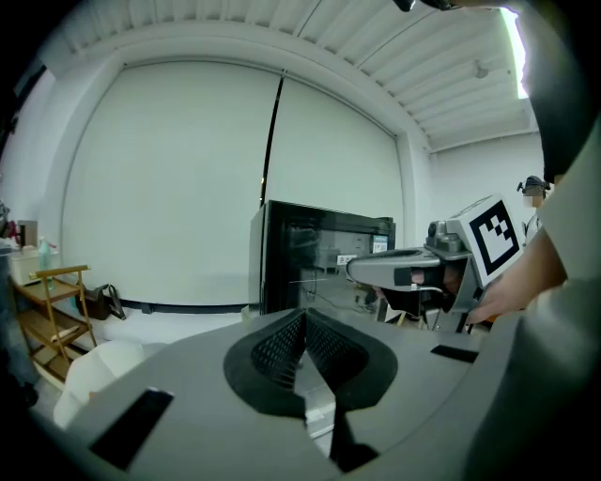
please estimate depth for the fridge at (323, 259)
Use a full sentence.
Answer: The fridge at (323, 259) appears at a camera distance of 280 millimeters.
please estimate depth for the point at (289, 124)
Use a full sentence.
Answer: The point at (289, 124) appears at a camera distance of 985 millimeters.
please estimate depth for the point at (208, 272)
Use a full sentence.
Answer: The point at (208, 272) appears at a camera distance of 791 millimeters.
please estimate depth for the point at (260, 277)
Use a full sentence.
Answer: The point at (260, 277) appears at a camera distance of 255 millimeters.
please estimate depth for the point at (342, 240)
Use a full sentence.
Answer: The point at (342, 240) appears at a camera distance of 297 millimeters.
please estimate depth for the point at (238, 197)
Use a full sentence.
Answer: The point at (238, 197) appears at a camera distance of 858 millimeters.
